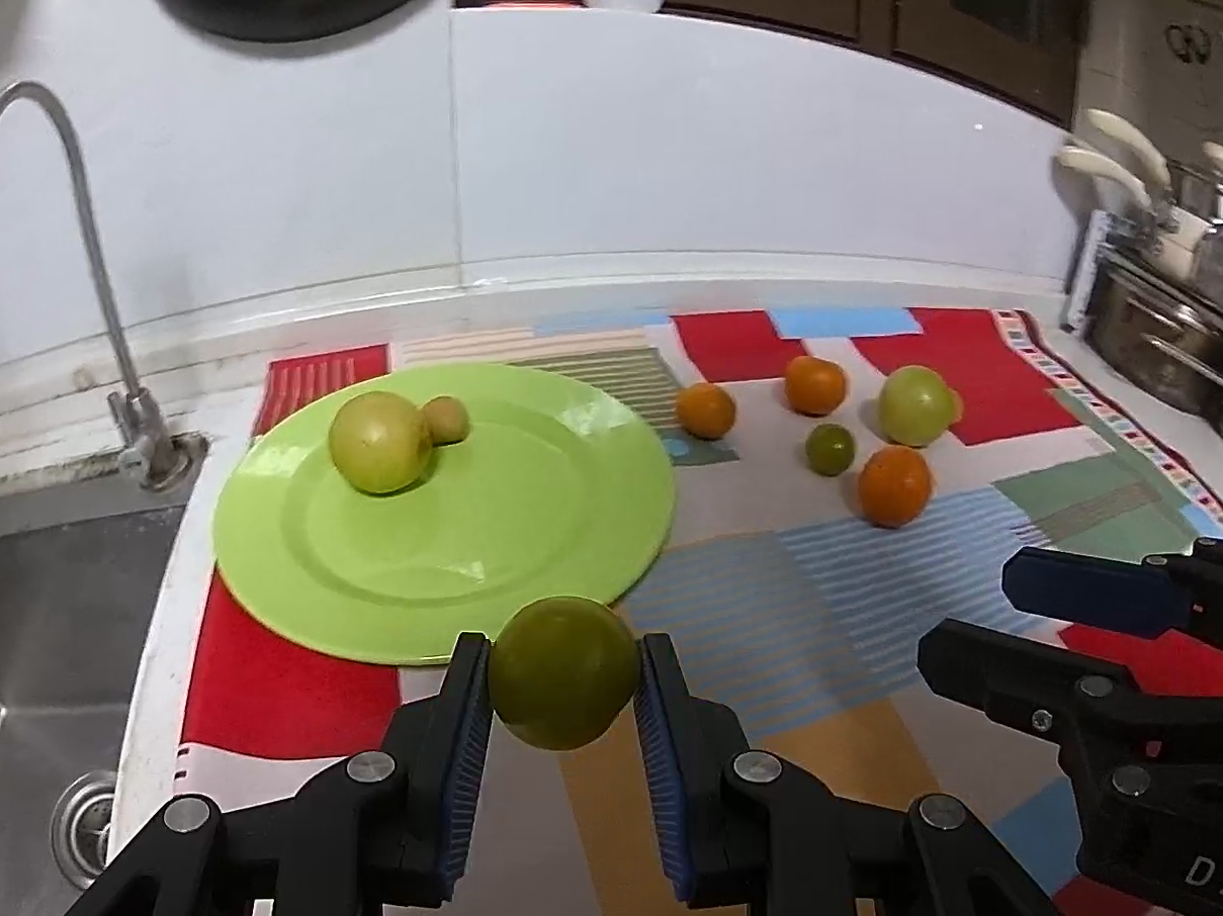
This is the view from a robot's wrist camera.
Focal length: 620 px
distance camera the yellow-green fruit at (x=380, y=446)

27.8 centimetres.

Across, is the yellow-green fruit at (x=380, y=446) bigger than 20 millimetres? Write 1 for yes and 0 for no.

1

